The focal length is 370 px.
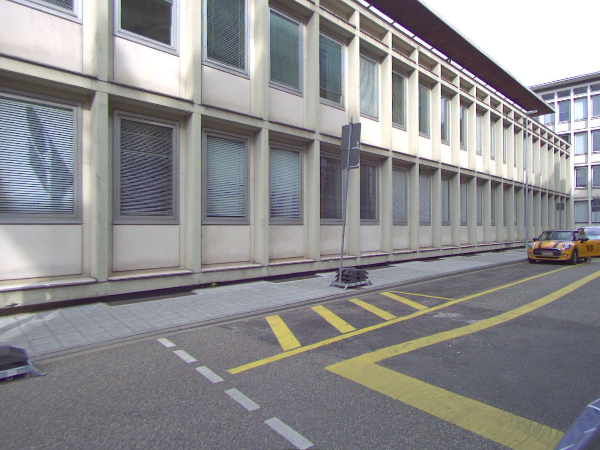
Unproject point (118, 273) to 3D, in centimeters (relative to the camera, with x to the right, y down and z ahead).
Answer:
(-366, 94, 752)

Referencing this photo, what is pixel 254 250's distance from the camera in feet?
32.5

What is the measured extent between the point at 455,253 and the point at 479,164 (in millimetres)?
5395

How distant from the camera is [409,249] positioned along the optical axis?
14.5 m

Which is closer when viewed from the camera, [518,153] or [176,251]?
[176,251]

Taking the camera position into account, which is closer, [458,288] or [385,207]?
[458,288]

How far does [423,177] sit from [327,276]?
7891mm

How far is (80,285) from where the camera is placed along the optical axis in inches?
268

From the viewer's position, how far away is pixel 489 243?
20.0 m

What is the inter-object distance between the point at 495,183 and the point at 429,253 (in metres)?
9.16

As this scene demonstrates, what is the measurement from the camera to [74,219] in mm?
7044

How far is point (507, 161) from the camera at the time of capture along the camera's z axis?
22906mm

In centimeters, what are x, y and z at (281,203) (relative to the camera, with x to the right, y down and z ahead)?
(-53, -59, 1058)

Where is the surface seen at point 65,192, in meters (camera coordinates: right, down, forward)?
(-4.37, -0.59, 6.95)

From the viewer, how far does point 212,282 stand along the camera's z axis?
8.76 metres

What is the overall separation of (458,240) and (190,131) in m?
13.9

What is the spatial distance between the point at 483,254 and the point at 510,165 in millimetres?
8261

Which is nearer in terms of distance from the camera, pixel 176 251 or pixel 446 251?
pixel 176 251

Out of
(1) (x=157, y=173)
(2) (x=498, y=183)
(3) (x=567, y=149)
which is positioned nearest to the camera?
(1) (x=157, y=173)

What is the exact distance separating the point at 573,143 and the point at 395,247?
1164 inches

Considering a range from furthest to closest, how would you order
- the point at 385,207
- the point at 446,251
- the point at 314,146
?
the point at 446,251, the point at 385,207, the point at 314,146

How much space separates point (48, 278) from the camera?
6.79 m

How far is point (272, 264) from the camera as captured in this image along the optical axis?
9850 mm
